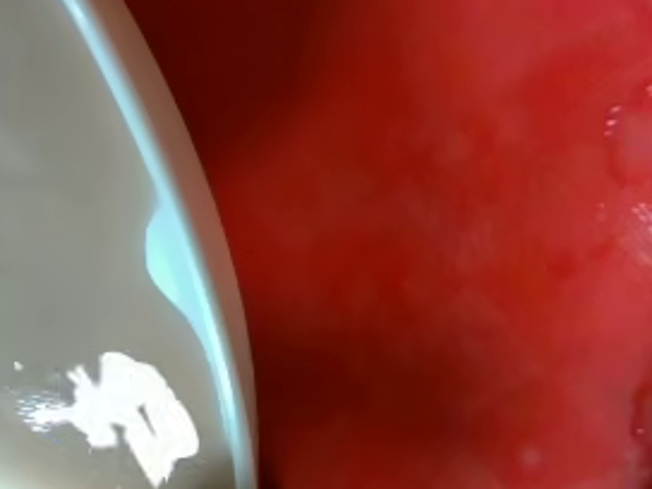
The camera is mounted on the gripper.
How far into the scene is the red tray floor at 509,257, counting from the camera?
about 77 mm
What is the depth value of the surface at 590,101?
about 70 mm
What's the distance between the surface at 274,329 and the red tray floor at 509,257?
about 26 mm
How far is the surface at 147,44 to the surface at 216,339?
about 31 mm
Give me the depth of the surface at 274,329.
about 87 mm
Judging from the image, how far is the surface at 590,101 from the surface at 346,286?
about 29 mm
